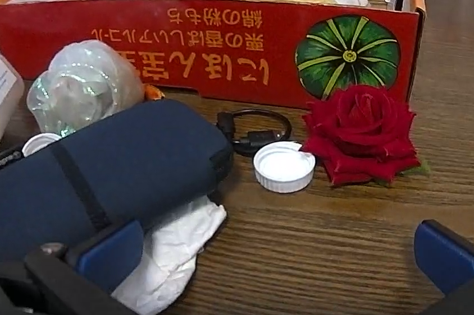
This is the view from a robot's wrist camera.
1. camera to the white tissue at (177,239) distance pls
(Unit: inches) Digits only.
6.4
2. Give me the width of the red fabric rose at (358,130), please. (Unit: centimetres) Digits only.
5.0
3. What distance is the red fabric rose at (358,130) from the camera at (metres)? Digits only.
0.192
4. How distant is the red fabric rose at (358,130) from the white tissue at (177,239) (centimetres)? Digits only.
9.4
